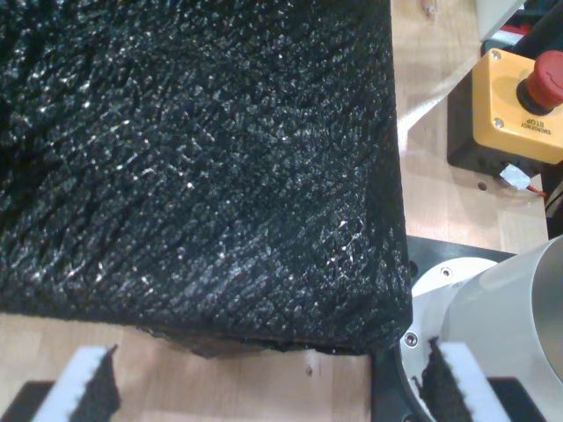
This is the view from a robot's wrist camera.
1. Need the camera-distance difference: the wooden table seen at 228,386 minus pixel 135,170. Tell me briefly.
Approximately 0.067 metres.
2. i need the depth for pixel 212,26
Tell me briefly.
0.299 metres from the camera.
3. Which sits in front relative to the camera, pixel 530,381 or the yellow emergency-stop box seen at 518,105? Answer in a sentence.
I'd say pixel 530,381.
